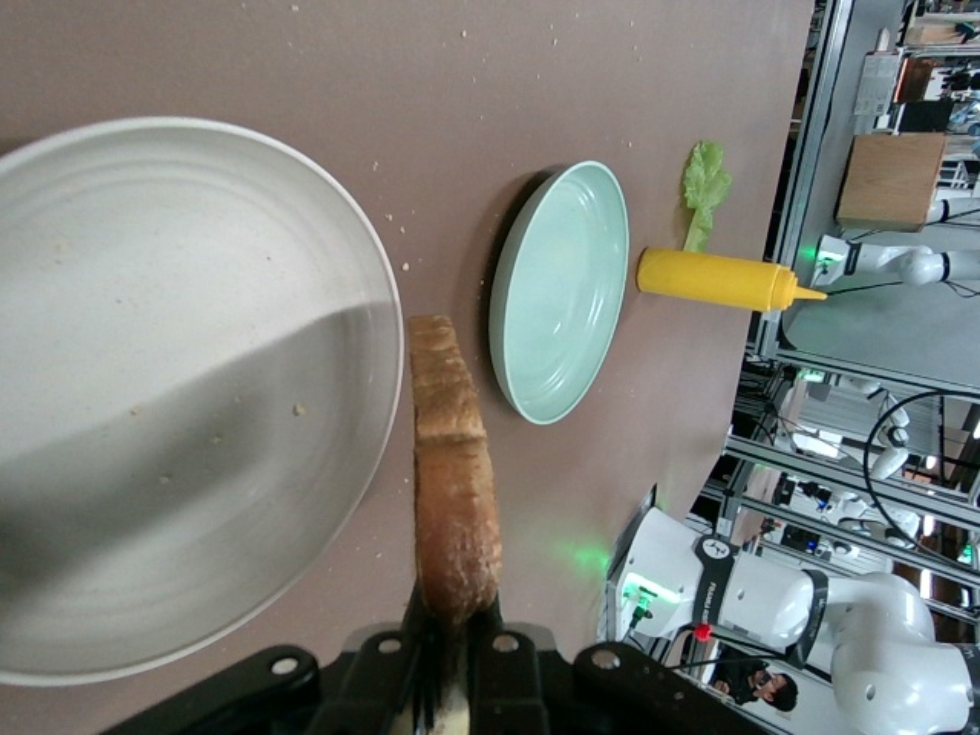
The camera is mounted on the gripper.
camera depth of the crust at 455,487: 12.8 cm
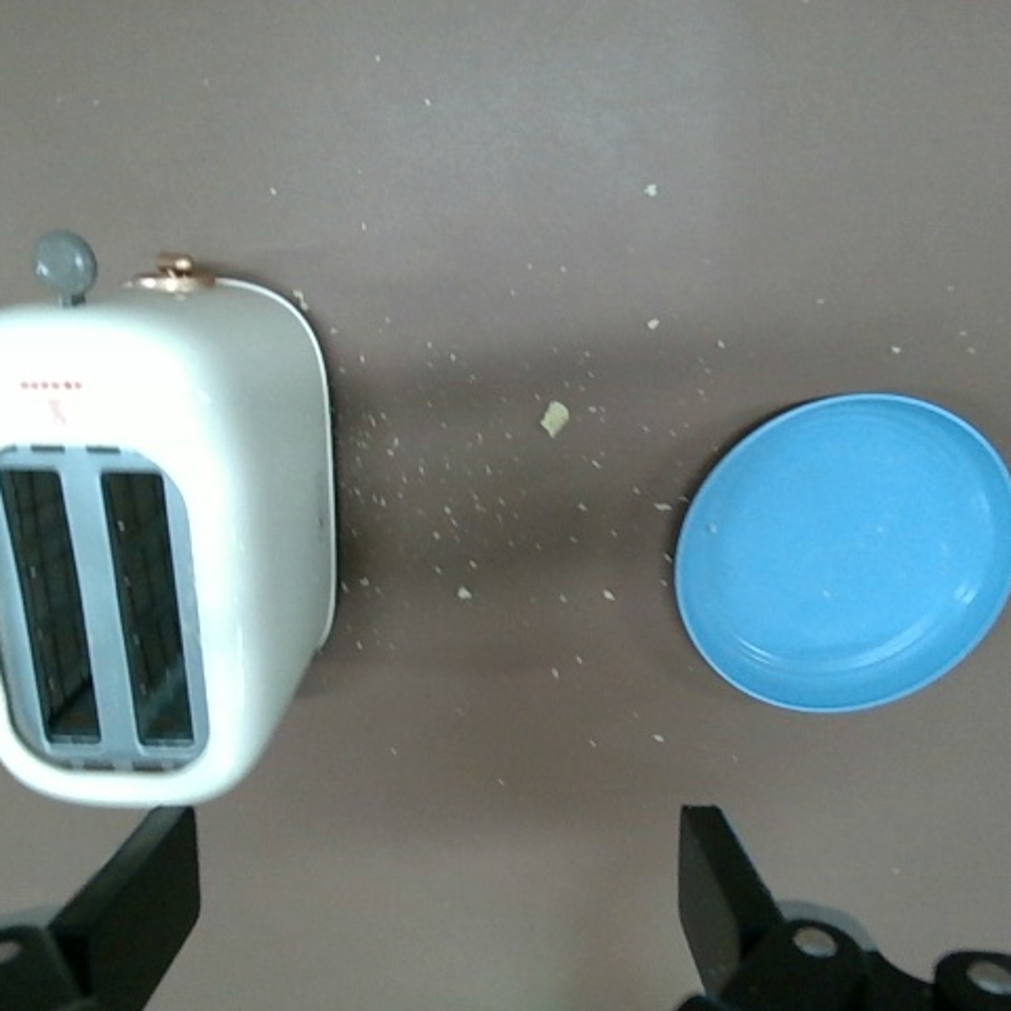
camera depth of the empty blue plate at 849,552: 48.6 cm
